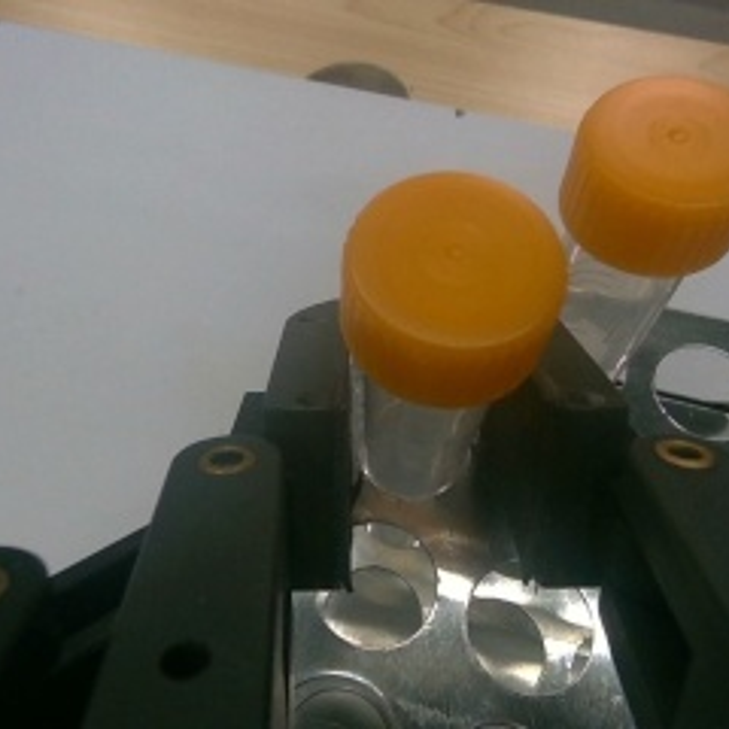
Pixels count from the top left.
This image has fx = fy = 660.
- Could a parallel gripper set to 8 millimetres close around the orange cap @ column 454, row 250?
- No
